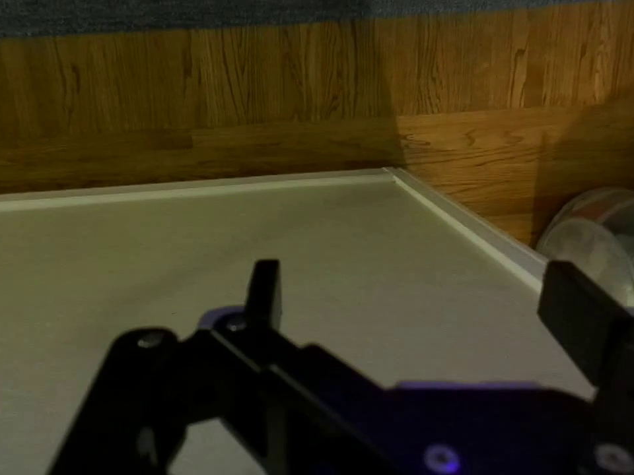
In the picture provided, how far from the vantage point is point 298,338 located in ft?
1.794

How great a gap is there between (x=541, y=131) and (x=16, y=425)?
4.909 ft

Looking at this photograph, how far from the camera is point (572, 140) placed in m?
1.494

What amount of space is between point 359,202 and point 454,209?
0.778 ft

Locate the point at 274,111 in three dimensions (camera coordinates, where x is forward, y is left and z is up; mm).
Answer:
(1364, 120, 354)

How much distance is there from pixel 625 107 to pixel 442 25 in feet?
2.105

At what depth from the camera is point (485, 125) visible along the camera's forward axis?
57.01 inches

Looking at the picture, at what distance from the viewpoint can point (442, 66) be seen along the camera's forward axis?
1.381 metres

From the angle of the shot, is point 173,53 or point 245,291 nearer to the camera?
point 245,291

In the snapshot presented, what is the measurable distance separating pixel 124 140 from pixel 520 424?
140.9 cm

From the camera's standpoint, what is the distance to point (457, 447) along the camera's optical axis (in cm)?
7.2

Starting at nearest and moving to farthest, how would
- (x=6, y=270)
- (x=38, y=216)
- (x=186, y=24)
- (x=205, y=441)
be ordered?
1. (x=205, y=441)
2. (x=6, y=270)
3. (x=38, y=216)
4. (x=186, y=24)

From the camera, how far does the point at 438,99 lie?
1.408 m

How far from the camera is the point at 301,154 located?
1.409 meters

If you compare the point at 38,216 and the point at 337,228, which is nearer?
the point at 337,228

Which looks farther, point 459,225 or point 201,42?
point 201,42

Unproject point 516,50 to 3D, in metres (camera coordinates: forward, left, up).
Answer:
(1.390, -0.573, 0.539)

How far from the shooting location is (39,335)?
579 mm

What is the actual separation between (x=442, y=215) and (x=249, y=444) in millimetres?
901

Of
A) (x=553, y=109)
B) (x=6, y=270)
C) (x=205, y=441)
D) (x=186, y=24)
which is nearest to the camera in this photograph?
(x=205, y=441)

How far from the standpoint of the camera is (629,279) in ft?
3.770

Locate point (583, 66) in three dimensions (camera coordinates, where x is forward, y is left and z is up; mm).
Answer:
(1427, -788, 505)

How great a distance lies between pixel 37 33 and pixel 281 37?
0.615 m
